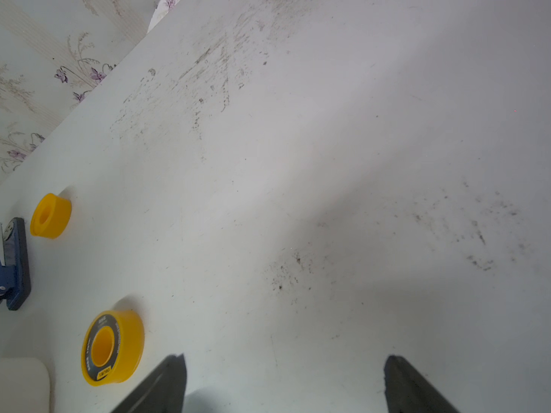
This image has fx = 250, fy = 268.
Relative to my fingers, the orange sealing tape spool seen at (51, 218) is on my left.
The gripper's remaining advance to be level with the orange sealing tape spool seen at (51, 218) is 0.229 metres.
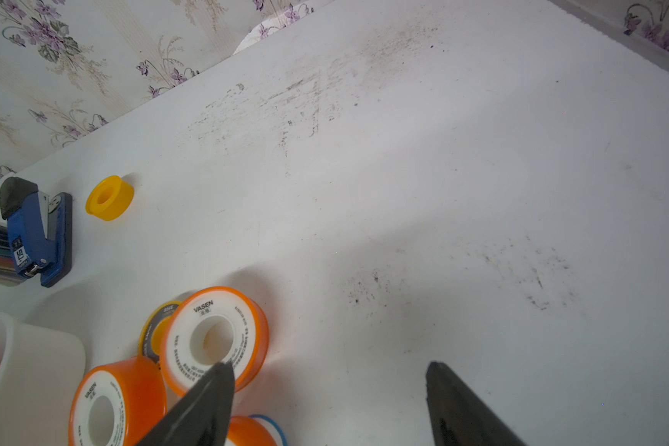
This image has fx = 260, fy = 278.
Relative to my fingers, the orange tape roll seen at (118, 407) is on my left.
The gripper's remaining advance to be level with the orange tape roll seen at (118, 407) is 0.044 metres.
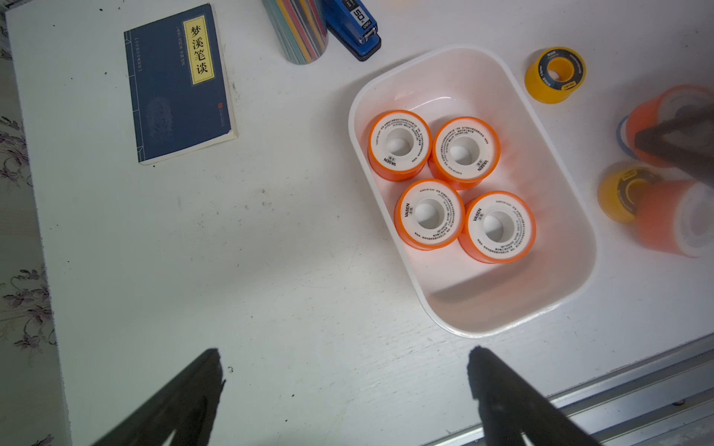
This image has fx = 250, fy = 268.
Relative to my fingers, the orange sealing tape spool seen at (400, 135) is on my right.
The gripper's remaining advance to be level with the orange sealing tape spool seen at (400, 135) is 0.233 metres.
